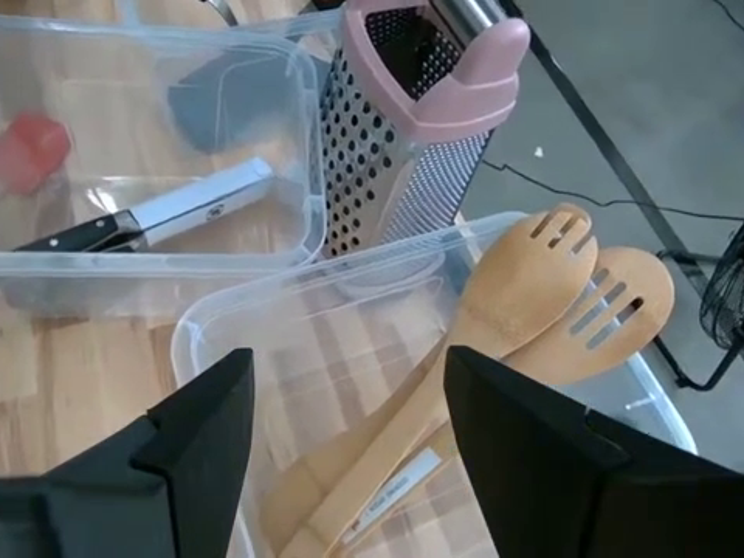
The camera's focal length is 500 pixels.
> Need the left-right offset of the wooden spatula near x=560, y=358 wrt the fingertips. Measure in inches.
5.5 in to the right
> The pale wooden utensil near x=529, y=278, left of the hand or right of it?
Right
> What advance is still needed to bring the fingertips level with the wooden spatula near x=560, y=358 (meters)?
0.168 m
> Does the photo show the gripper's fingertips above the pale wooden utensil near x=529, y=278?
No
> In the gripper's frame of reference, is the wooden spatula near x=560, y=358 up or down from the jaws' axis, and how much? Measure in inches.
3.7 in down
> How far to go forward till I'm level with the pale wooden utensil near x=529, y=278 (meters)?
0.189 m
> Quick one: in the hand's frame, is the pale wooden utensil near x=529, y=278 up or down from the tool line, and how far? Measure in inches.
2.0 in down
